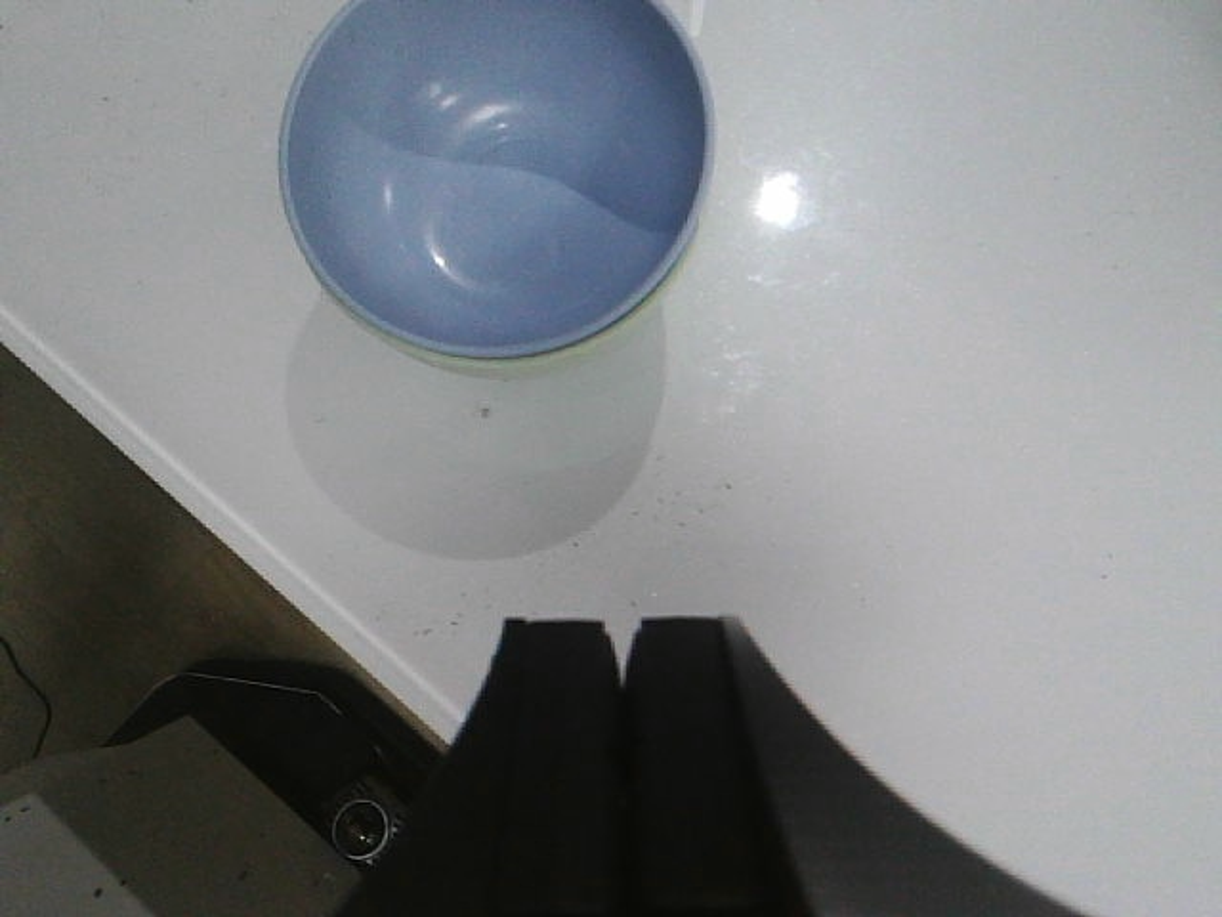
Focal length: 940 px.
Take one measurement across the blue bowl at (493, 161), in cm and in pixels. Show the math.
True size ≈ 13.2 cm
Opposite edges: (281, 178), (703, 178)
Apparent size = 703 - 281 = 422 px
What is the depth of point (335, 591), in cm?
32.3
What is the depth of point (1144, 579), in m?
0.319
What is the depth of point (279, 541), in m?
0.329
